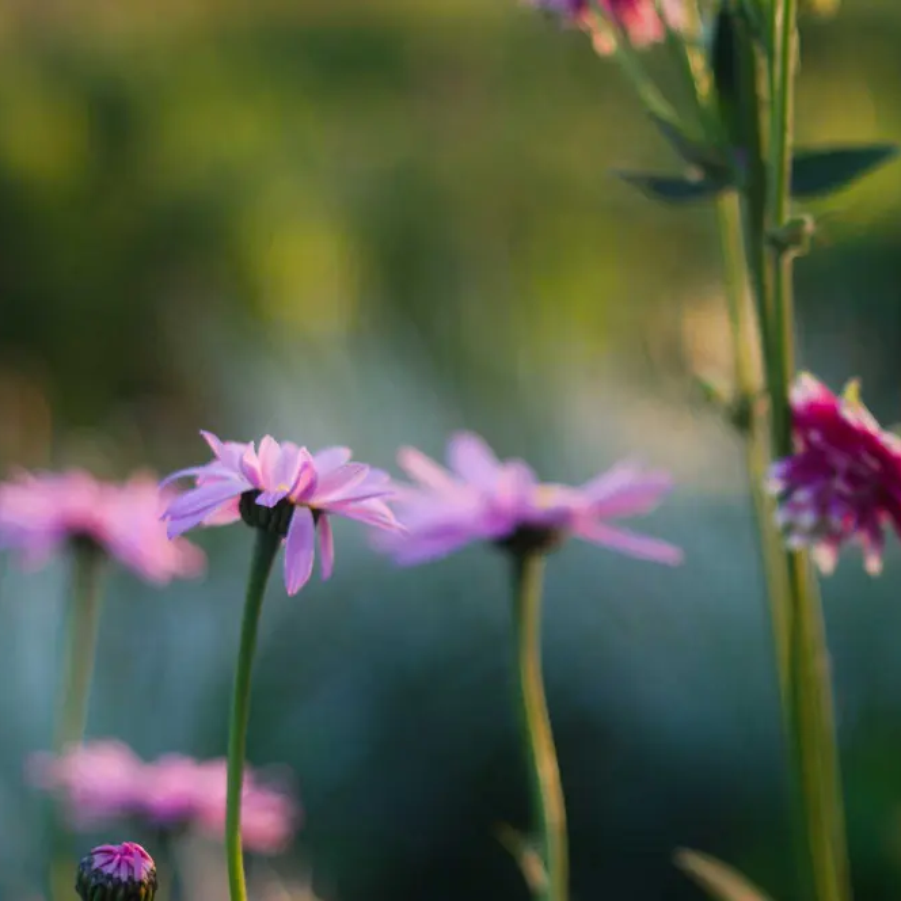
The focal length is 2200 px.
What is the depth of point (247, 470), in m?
0.361
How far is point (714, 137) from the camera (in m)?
0.419
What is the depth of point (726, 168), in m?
0.426
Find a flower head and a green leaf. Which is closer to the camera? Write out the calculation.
Flower head: at (517, 506), depth: about 46.8 cm
Green leaf: at (836, 167), depth: about 42.5 cm
Compare the depths: 42.5 < 46.8
Closer to the camera: green leaf
